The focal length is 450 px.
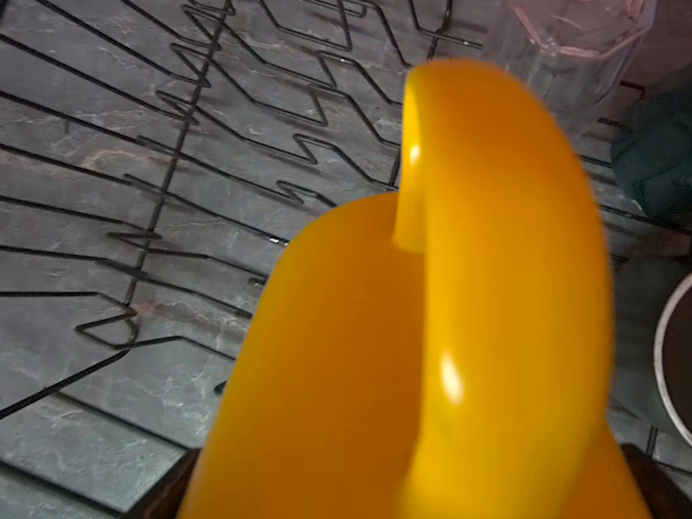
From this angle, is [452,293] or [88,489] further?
[88,489]

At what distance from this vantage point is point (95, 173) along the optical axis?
35.9cm

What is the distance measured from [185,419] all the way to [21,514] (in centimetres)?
13.1

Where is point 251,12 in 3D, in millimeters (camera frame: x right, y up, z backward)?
(-69, 174, -338)

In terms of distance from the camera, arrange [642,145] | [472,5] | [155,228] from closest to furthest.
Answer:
[642,145] → [472,5] → [155,228]

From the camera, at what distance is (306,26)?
328 mm

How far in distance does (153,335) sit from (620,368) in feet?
0.970

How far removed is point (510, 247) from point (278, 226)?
286 mm

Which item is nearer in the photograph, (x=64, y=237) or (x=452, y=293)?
(x=452, y=293)

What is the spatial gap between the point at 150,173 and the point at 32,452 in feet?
0.653

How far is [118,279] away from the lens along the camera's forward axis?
351 millimetres

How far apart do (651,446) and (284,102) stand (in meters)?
0.315

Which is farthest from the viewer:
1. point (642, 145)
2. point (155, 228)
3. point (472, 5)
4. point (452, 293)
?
point (155, 228)

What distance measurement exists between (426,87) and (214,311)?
29.6 centimetres

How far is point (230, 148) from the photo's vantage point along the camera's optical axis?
1.100 feet

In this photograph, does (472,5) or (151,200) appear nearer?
(472,5)

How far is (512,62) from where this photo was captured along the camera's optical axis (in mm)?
211

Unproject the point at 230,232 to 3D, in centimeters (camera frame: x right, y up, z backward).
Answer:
(-7.9, 1.9, -33.3)

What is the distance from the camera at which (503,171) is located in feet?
0.162

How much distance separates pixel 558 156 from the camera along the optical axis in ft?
0.168

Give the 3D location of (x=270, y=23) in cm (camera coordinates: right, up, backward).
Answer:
(-5.5, 16.5, -33.4)

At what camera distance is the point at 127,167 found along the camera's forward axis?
355mm

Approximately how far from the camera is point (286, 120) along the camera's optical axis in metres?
0.327
